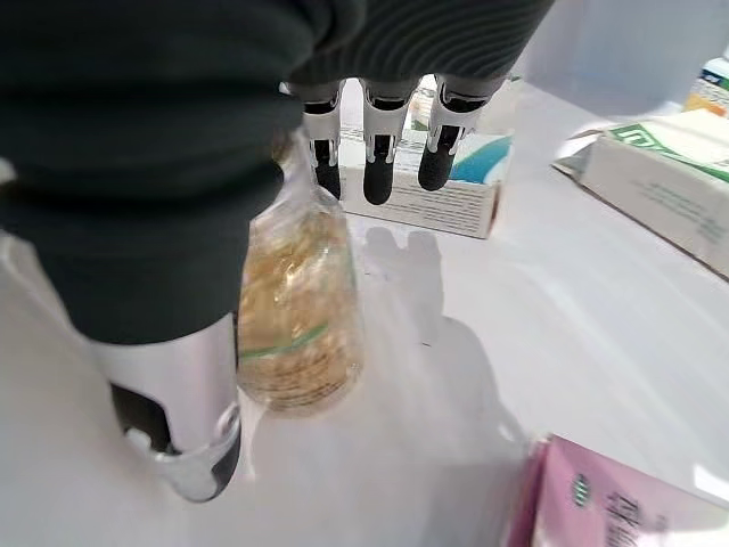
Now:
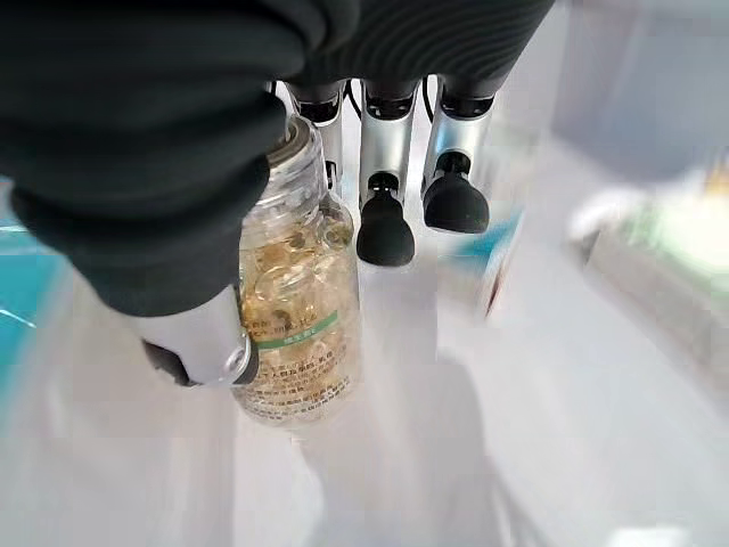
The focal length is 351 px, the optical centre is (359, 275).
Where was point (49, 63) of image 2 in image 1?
on the gripper
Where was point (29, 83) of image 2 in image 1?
on the gripper
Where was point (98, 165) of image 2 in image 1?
on the gripper
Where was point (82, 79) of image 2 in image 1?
on the gripper
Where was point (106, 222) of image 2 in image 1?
on the gripper
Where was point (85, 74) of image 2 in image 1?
on the gripper
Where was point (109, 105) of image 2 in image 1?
on the gripper
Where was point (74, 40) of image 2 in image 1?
on the gripper
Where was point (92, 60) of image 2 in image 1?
on the gripper
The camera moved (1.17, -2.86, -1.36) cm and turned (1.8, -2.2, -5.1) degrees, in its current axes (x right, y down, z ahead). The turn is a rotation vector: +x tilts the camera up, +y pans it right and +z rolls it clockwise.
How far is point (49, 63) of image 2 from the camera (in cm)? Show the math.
In image 1: it moves with the camera, so can't triangulate
Depth by eye ≈ 3.2 cm
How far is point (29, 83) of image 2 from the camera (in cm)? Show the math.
In image 1: it moves with the camera, so can't triangulate
Depth by eye ≈ 3.3 cm
